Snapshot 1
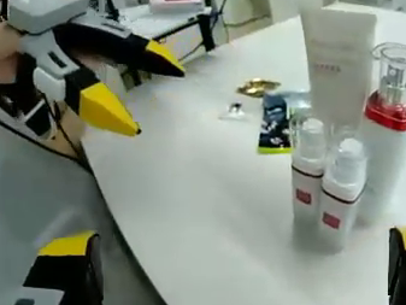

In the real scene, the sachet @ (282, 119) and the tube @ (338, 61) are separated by 21 centimetres, point to point.
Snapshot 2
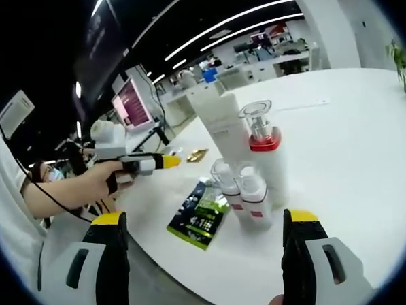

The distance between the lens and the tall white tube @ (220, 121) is 18 centimetres.
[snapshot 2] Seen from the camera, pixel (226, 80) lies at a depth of 196 centimetres.
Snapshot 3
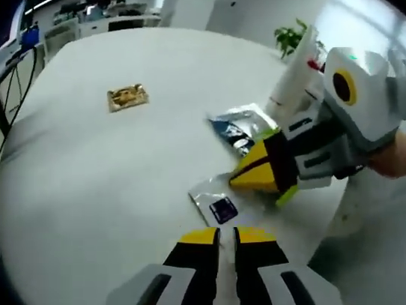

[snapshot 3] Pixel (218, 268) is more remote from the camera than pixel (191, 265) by 5 centimetres.
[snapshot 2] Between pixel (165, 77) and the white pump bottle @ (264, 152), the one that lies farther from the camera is pixel (165, 77).
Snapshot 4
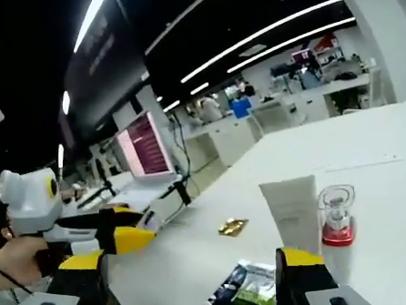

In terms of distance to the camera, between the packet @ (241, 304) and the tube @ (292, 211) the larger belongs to the packet.
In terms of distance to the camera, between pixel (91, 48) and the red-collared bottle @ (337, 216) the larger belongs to pixel (91, 48).
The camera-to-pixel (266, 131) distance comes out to 217 centimetres.
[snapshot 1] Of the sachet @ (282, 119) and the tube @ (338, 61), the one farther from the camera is the sachet.
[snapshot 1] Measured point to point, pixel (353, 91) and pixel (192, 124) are 30 centimetres apart.
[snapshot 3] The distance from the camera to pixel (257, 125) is 24 centimetres.
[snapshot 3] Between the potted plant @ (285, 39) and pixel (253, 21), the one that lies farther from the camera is pixel (253, 21).
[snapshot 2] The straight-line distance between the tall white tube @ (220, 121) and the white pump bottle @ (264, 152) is 7 centimetres.
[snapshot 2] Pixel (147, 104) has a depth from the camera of 57 centimetres.
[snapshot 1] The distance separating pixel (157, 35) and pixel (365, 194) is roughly 51 centimetres.
